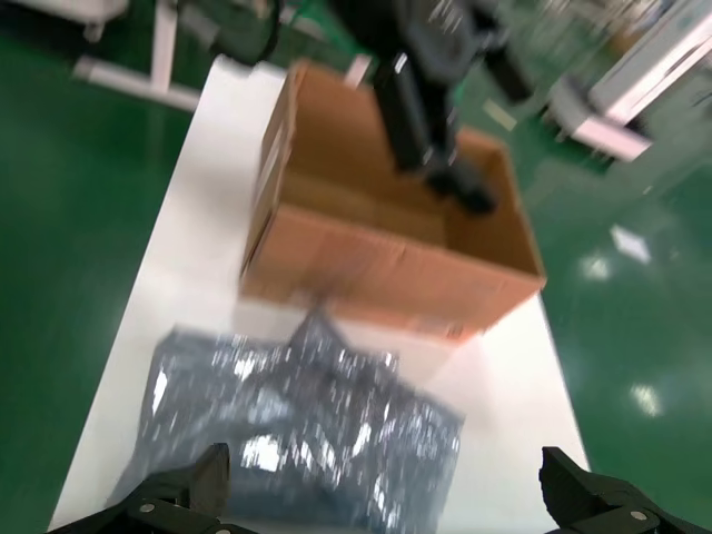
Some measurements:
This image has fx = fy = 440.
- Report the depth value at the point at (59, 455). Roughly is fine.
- About 36 inches.
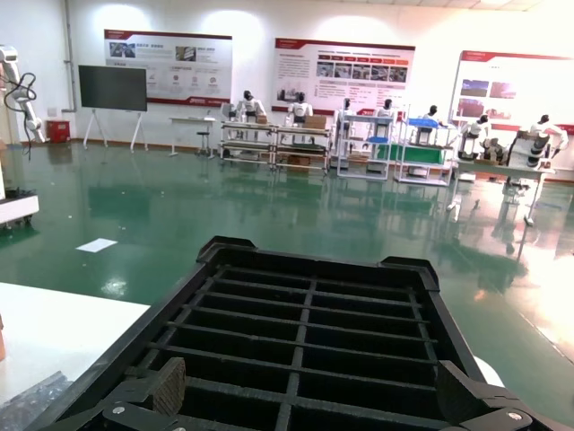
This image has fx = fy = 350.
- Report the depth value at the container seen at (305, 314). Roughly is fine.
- About 17 inches.
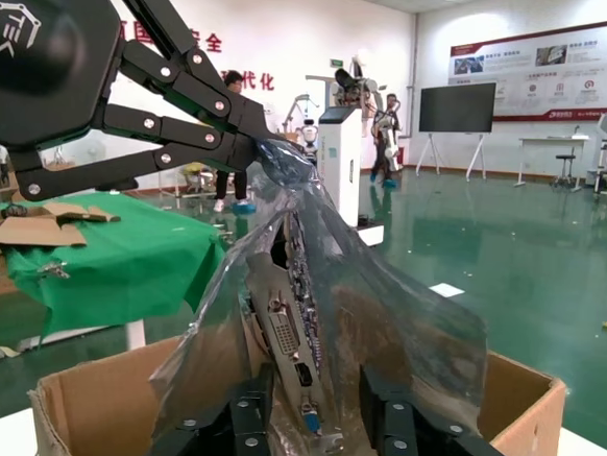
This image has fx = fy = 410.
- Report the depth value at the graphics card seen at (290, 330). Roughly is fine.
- About 6 inches.
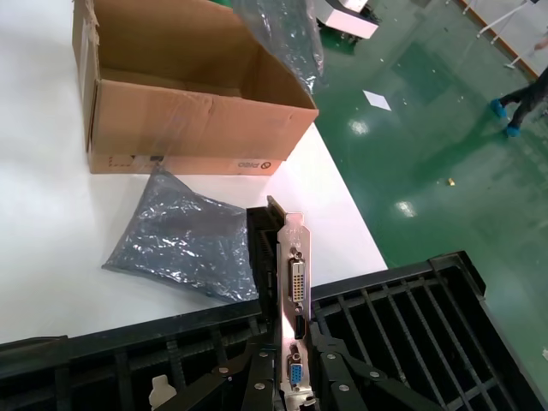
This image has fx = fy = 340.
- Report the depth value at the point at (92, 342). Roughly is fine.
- About 9 inches.
